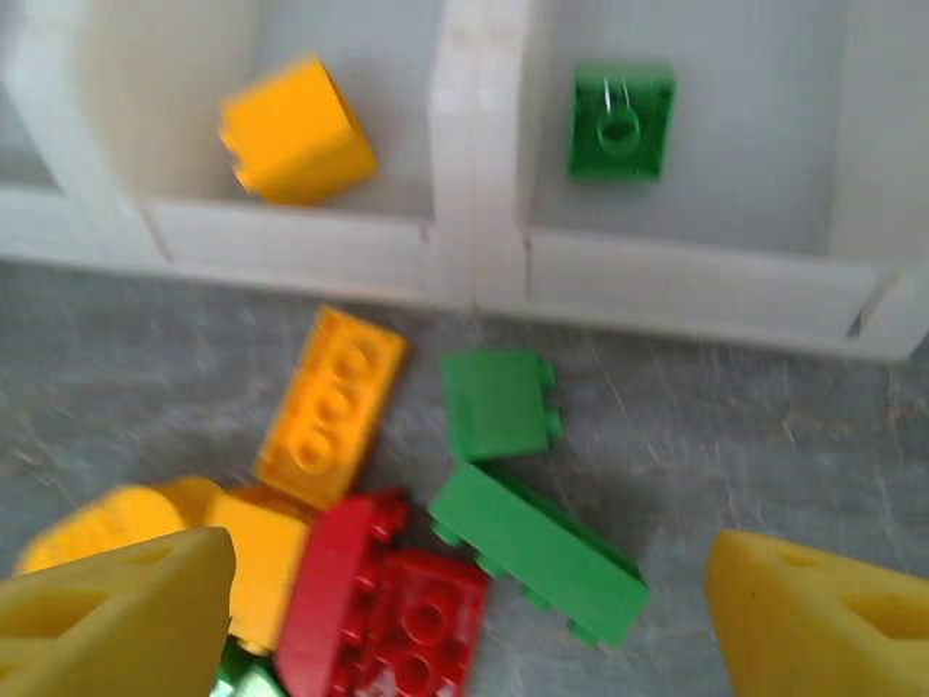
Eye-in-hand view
When pixel columns are numbered from the right, which object has the smaller column index, the orange-yellow brick at (x=321, y=436) or the small green brick at (x=498, y=414)?
Answer:
the small green brick
Pick the item nearer the photo's right edge: the orange-yellow brick at (x=321, y=436) or the small green brick at (x=498, y=414)?
Answer:
the small green brick
